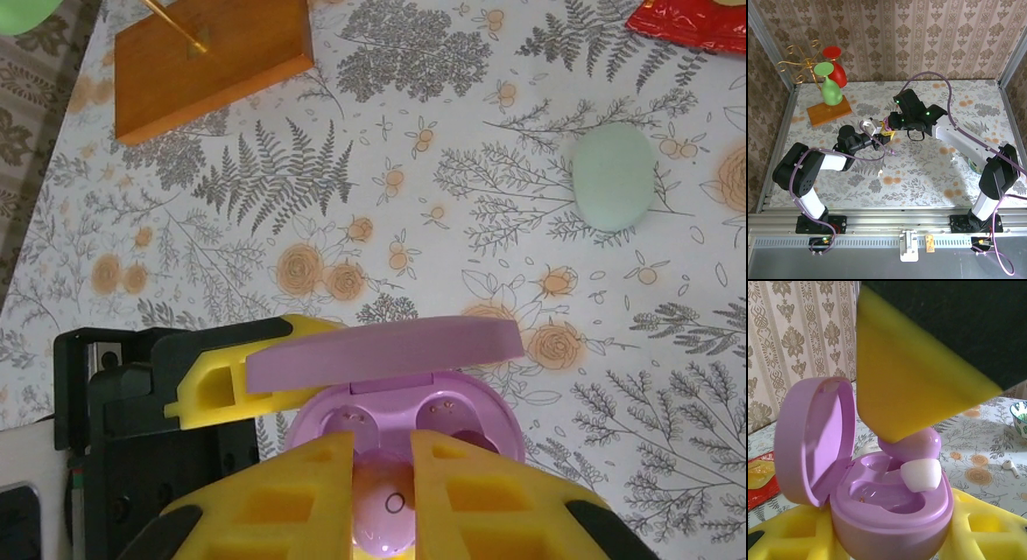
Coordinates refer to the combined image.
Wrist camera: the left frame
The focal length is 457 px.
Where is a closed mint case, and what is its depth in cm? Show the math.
Location: (615, 175)
Edges: (614, 123), (614, 231)
Size in pixels = 231 − 123 = 108 px
True size ≈ 6.1 cm
Depth = focal length × true size ÷ size in pixels = 457 × 6.1 ÷ 108 = 25.8 cm
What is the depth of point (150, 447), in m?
0.133
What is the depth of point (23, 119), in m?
0.538
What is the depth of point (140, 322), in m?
0.405
